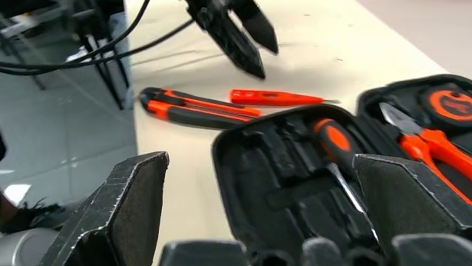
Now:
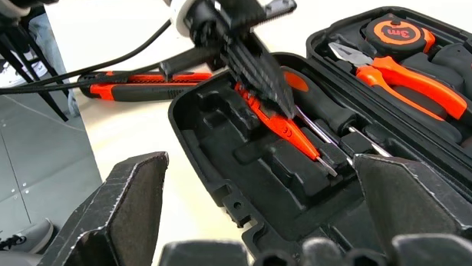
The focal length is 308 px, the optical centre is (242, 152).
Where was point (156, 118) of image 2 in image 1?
[200, 146]
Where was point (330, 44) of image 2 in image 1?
[381, 103]
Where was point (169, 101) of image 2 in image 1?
[216, 133]
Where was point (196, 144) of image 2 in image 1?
[231, 182]
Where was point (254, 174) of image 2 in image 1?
[279, 222]
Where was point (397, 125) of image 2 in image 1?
hidden
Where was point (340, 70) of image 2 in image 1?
[385, 135]
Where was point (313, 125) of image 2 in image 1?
[347, 188]
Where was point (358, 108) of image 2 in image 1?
hidden
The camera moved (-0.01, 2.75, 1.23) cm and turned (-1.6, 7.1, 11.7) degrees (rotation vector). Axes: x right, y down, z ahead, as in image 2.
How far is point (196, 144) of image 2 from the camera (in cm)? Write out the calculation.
Match in image 1: (231, 182)
Lens distortion: small
Corrected for the turn = (231, 182) rotated by (1.6, -7.1, -11.7) degrees = (198, 179)
Disparity in y = 179 - 144 = 35 px
Pixels from centre = 179 - 152 = 27 px
Depth = (focal length * move down - pixels from centre * move ahead) / disparity = (308 * 2.75 - 27 * 1.23) / 35 = (847 - 33.21) / 35 = 813.79 / 35 = 23.3 cm
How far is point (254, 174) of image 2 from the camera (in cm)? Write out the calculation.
Match in image 1: (279, 222)
Lens distortion: small
Corrected for the turn = (279, 222) rotated by (1.6, -7.1, -11.7) degrees = (253, 207)
Disparity in y = 207 - 174 = 33 px
Pixels from centre = 207 - 152 = 55 px
Depth = (focal length * move down - pixels from centre * move ahead) / disparity = (308 * 2.75 - 55 * 1.23) / 33 = (847 - 67.65) / 33 = 779.35 / 33 = 23.6 cm
